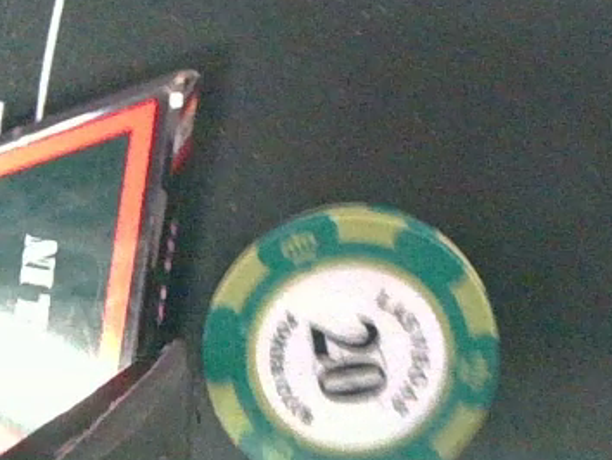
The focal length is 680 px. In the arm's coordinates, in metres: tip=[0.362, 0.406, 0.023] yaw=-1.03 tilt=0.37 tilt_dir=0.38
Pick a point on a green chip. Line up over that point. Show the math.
Green chip: pixel (350, 341)
Where the gripper would land: (406, 384)
Error right in the picture ≈ -0.008 m
Error up in the picture ≈ 0.008 m
Picture right, in the arm's axes = (cos(yaw), sin(yaw)) = (cos(-1.03), sin(-1.03)) = (0.515, -0.857)
Picture up, in the arm's axes = (-sin(yaw), cos(yaw)) = (0.857, 0.515)
Move = error right * picture right + error up * picture up = -0.008 * (0.515, -0.857) + 0.008 * (0.857, 0.515) = (0.003, 0.011) m
New position = tip + move = (0.362, 0.406) + (0.003, 0.011) = (0.365, 0.417) m
Length of the move = sqrt(0.003^2 + 0.011^2) = 0.011 m
Already lined up (within 0.02 m)? 0.011 < 0.02, so yes
